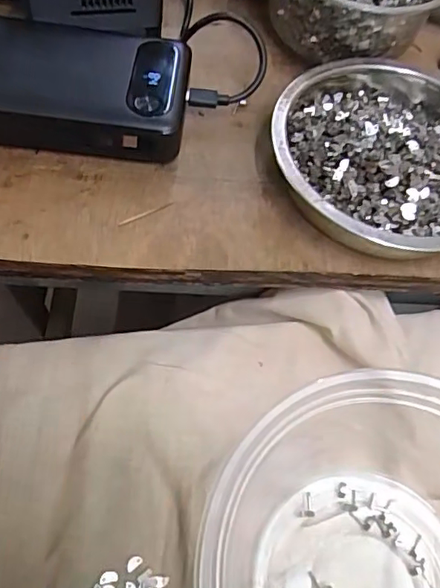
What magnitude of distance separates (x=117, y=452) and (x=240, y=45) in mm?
251

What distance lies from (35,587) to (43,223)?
150mm

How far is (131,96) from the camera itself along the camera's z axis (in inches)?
10.76

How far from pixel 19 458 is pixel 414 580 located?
16.8cm

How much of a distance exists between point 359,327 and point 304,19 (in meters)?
0.17

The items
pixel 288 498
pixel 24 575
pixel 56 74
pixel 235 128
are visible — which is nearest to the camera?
pixel 24 575

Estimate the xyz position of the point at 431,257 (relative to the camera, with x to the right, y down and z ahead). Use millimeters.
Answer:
(104, -18, 279)

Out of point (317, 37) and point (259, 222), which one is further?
point (317, 37)

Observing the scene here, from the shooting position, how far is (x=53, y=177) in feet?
0.92

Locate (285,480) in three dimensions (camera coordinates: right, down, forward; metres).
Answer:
(0.028, 0.080, 0.251)

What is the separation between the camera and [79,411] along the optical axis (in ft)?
0.83

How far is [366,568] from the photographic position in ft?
0.78

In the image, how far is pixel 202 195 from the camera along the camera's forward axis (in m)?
0.28

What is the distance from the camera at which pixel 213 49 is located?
1.126 ft

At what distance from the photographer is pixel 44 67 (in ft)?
0.92

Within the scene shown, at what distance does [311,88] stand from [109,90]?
107 mm

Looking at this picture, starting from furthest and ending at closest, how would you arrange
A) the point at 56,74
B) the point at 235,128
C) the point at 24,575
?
the point at 235,128 → the point at 56,74 → the point at 24,575

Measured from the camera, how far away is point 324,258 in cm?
27.2

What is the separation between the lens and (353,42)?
0.30 m

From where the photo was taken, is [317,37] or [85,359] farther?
[317,37]

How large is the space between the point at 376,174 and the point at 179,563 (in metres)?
0.18

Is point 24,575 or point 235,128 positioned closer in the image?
point 24,575

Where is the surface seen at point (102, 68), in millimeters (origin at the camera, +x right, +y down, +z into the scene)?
(-60, -114, 283)
